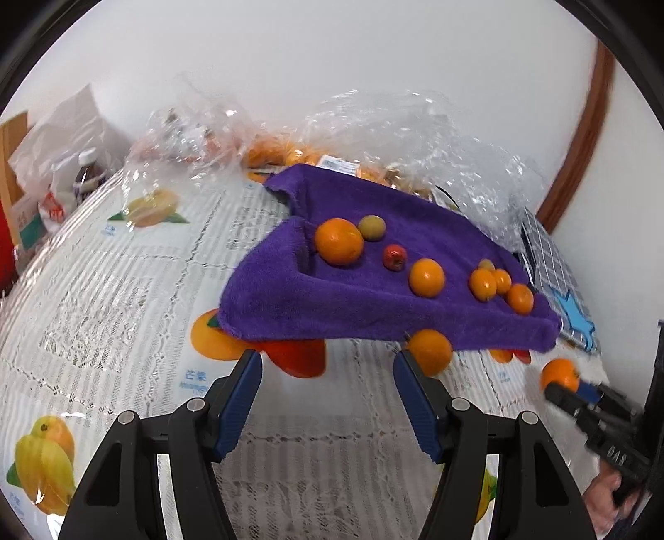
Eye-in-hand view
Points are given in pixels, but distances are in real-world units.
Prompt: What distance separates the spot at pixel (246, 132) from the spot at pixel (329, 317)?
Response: About 28.9cm

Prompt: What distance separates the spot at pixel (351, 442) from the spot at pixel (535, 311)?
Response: About 29.9cm

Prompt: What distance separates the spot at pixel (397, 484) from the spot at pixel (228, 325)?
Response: About 13.2cm

